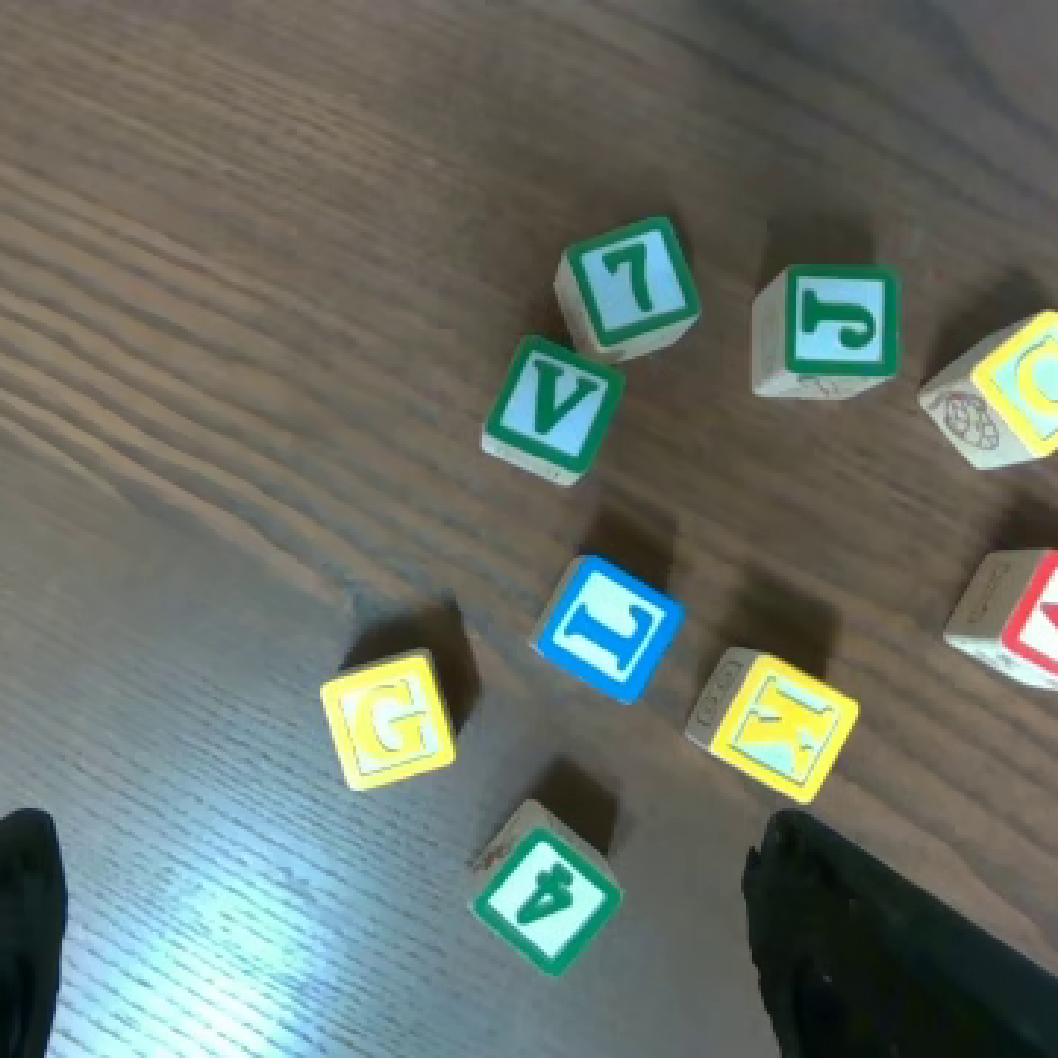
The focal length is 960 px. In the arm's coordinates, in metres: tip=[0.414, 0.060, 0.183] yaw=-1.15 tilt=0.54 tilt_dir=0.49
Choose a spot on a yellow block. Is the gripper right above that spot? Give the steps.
Yellow block: at (386, 718)
Where the gripper would land: (414, 708)
Gap right in the picture ≈ -0.008 m
Gap up in the picture ≈ -0.003 m
Picture right, in the arm's axes = (cos(yaw), sin(yaw)) = (cos(-1.15), sin(-1.15)) = (0.408, -0.913)
Picture up, in the arm's axes = (-sin(yaw), cos(yaw)) = (0.913, 0.408)
Move = gap right × picture right + gap up × picture up = -0.008 × (0.408, -0.913) + (-0.003) × (0.913, 0.408) = (-0.006, 0.006) m
New position = tip + move = (0.414, 0.060) + (-0.006, 0.006) = (0.408, 0.066) m
Distance to move = √((-0.006)² + 0.006²) = 0.008 m
Lined up (within 0.02 m)? 0.008 < 0.02, so yes
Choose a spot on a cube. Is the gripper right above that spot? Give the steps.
Cube: at (621, 280)
Where the gripper would land: (414, 708)
Gap right in the picture ≈ 0.055 m
Gap up in the picture ≈ 0.115 m
Picture right, in the arm's axes = (cos(yaw), sin(yaw)) = (cos(-1.15), sin(-1.15)) = (0.408, -0.913)
Picture up, in the arm's axes = (-sin(yaw), cos(yaw)) = (0.913, 0.408)
Move = gap right × picture right + gap up × picture up = 0.055 × (0.408, -0.913) + 0.115 × (0.913, 0.408) = (0.127, -0.003) m
New position = tip + move = (0.414, 0.060) + (0.127, -0.003) = (0.541, 0.057) m
Distance to move = √(0.127² + (-0.003)²) = 0.127 m
Lined up (within 0.02 m)? 0.127 ≥ 0.02, so no
